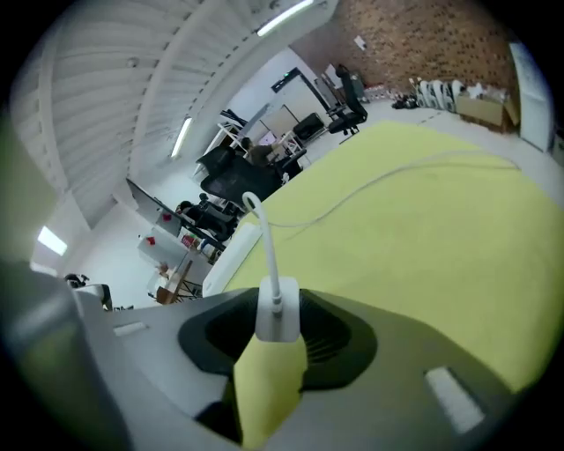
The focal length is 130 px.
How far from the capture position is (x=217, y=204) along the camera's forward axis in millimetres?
3026

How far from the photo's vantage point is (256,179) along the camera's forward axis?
99.6 cm

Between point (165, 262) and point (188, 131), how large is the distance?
11.286 ft

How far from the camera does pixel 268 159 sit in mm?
1886

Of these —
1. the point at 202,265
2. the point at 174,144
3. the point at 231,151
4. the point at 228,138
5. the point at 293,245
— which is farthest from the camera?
the point at 228,138

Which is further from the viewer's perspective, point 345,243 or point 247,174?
point 247,174

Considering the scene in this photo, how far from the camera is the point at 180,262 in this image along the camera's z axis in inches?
82.84

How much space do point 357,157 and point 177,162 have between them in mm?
4875

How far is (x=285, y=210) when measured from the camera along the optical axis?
1.036ft

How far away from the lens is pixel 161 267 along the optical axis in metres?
1.537

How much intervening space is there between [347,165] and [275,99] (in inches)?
181.61

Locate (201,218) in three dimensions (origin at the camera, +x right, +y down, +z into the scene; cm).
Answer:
(-111.7, -6.3, 171.4)

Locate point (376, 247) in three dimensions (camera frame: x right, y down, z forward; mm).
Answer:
(100, 26, 120)

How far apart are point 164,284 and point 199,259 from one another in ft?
3.332

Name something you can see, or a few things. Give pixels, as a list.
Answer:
- white charger (277,318)
- thin white cable (270,251)

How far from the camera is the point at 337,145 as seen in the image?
2.118 m

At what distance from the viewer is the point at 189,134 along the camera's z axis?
2919mm

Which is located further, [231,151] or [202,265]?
[202,265]
